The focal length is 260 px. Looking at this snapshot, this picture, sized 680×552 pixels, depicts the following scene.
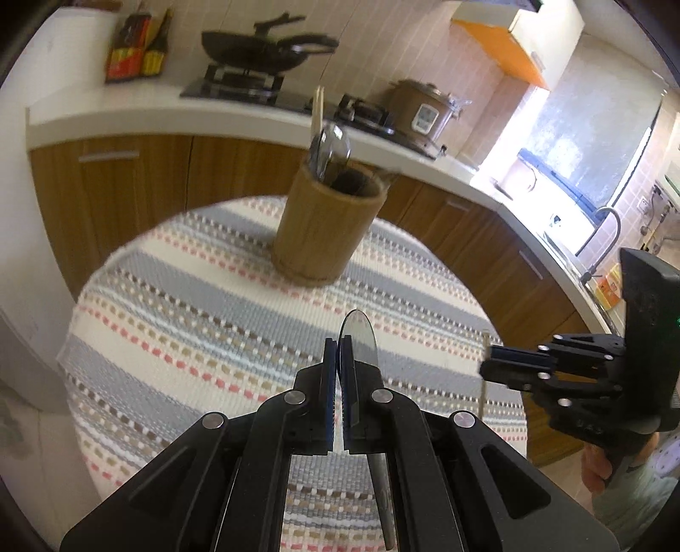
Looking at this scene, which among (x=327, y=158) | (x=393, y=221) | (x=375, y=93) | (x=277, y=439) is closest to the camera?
(x=277, y=439)

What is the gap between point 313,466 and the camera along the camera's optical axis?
17.9 cm

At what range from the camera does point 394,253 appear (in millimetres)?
433

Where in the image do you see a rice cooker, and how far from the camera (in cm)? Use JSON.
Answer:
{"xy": [420, 114], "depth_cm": 83.5}

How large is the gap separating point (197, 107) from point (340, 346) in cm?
46.5

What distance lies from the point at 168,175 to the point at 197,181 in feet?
0.21

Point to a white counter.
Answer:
(106, 111)

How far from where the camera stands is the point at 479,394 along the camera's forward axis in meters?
0.30

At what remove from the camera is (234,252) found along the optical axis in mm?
298

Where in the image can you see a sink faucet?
[618,228]

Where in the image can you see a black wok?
(254, 46)

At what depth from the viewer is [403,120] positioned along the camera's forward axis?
875 millimetres

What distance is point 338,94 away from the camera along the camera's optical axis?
900 millimetres

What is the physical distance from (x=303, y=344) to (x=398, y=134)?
81.4cm

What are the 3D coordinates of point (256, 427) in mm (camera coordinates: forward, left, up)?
(65, 24, -43)

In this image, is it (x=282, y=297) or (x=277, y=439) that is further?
(x=282, y=297)

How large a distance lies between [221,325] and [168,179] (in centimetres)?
37.6

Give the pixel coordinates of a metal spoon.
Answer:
(361, 335)

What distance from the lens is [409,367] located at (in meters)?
0.29

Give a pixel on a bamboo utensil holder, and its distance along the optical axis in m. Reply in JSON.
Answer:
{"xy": [327, 224], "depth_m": 0.245}

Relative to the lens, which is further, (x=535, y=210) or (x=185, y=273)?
(x=535, y=210)

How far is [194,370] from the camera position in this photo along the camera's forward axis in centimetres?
19.2

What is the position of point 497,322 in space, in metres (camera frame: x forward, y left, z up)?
(0.937, -0.656, -0.168)
